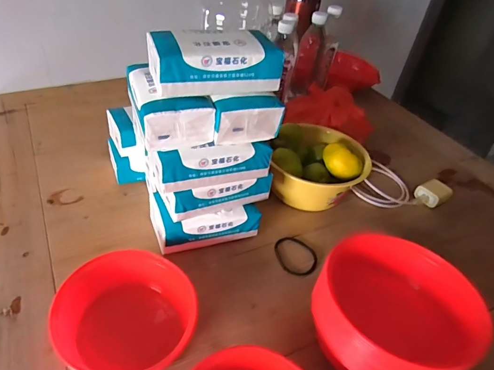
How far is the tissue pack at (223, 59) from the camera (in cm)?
48.4
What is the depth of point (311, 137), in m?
0.62
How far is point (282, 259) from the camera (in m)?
0.59
